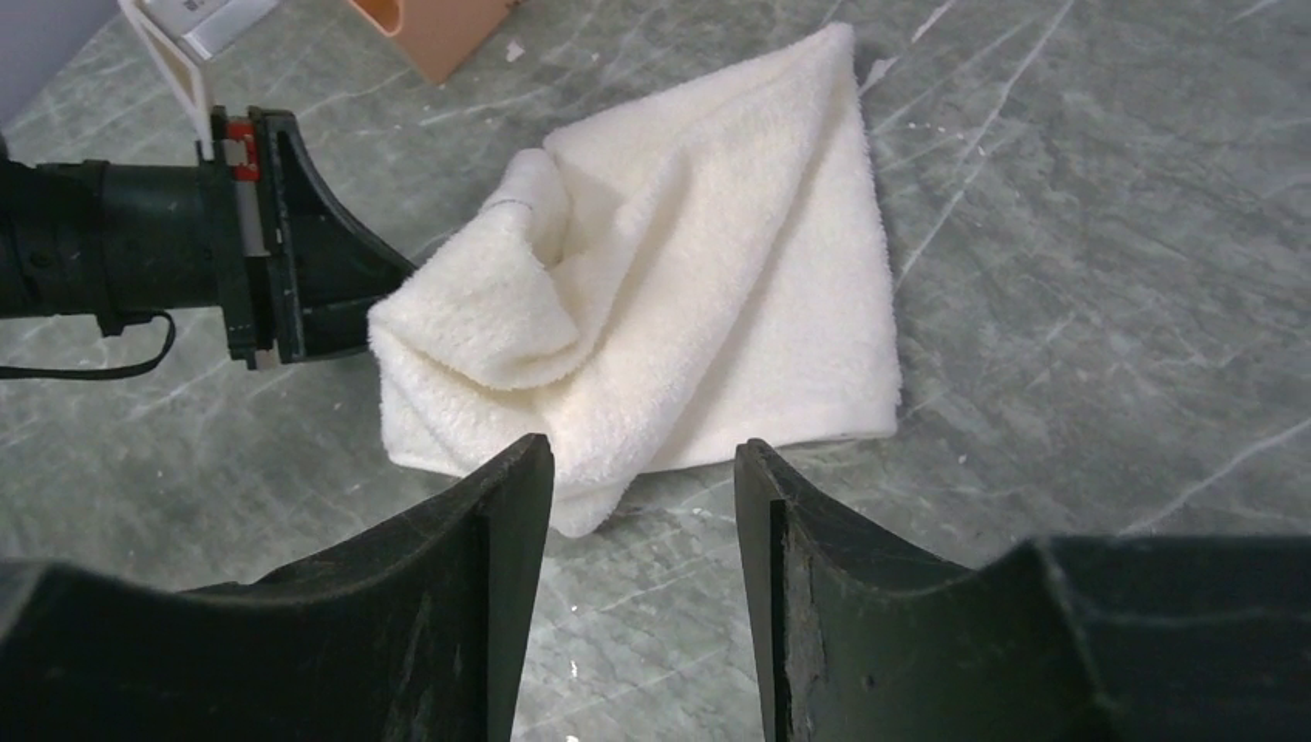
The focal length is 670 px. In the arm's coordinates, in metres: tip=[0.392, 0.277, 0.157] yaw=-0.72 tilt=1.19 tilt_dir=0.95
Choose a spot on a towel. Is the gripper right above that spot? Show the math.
Towel: pixel (643, 317)
Where the gripper would land: (746, 513)
Error right in the image: about -0.040 m
Error up in the image: about 0.086 m
Image right, in the arm's axes = (cos(yaw), sin(yaw)) = (cos(-0.72), sin(-0.72)) = (0.752, -0.659)
Image up, in the arm's axes = (-sin(yaw), cos(yaw)) = (0.659, 0.752)
Move = error right * image right + error up * image up = -0.040 * (0.752, -0.659) + 0.086 * (0.659, 0.752) = (0.027, 0.091) m
Goal = tip + move = (0.392, 0.277) + (0.027, 0.091) = (0.419, 0.368) m
Length of the move = sqrt(0.027^2 + 0.091^2) = 0.095 m
Lined up (within 0.02 m)? 0.095 >= 0.02, so no
